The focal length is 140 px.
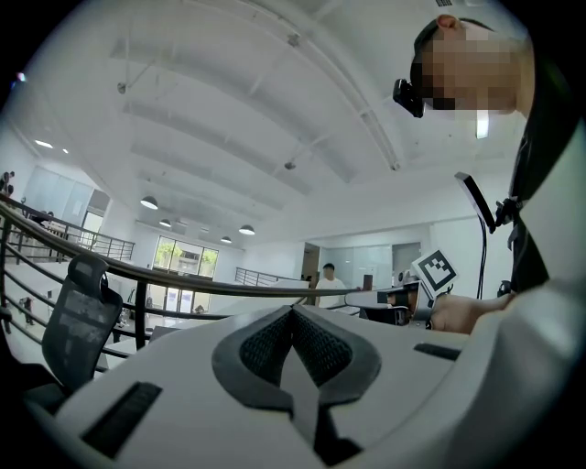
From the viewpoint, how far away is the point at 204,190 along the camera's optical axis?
454.4cm

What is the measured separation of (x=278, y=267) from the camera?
16.889 ft

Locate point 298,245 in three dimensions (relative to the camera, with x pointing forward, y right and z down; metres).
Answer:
(4.776, 0.197, 0.323)

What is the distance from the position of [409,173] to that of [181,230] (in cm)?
853.7

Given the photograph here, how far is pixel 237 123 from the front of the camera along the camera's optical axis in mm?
2298

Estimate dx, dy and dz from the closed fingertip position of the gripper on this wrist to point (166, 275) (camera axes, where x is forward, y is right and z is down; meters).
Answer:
(0.494, -0.713, 0.163)

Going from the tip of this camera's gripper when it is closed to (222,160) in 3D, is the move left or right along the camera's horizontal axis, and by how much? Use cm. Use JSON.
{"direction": "left", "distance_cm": 194.0}

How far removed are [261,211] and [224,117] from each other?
12.657 ft

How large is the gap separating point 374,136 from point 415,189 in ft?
4.291

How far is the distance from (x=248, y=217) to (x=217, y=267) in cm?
299.2

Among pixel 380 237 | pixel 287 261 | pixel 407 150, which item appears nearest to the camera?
pixel 407 150

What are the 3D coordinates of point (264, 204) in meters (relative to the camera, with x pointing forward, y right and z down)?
(5.173, -1.077, -1.224)

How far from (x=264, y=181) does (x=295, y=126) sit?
7.144ft

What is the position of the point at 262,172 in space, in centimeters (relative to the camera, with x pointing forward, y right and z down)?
(374.5, -86.4, -184.8)

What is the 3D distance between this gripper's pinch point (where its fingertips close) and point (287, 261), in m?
4.809

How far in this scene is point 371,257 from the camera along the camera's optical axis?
441.1cm

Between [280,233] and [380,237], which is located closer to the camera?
[380,237]

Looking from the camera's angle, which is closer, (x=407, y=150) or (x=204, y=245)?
(x=407, y=150)

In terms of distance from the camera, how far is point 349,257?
197.18 inches

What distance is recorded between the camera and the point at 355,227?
9.937ft

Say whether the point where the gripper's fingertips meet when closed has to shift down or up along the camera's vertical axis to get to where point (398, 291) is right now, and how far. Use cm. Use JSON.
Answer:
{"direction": "down", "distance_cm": 3.0}

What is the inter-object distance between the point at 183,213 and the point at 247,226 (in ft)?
12.628

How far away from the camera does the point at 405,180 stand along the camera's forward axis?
2320mm

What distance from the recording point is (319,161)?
3.078 metres

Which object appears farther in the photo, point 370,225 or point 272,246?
point 272,246

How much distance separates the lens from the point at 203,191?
4.670 metres

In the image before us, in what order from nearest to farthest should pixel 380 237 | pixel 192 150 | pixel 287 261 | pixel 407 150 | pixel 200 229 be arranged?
pixel 407 150 < pixel 192 150 < pixel 380 237 < pixel 287 261 < pixel 200 229
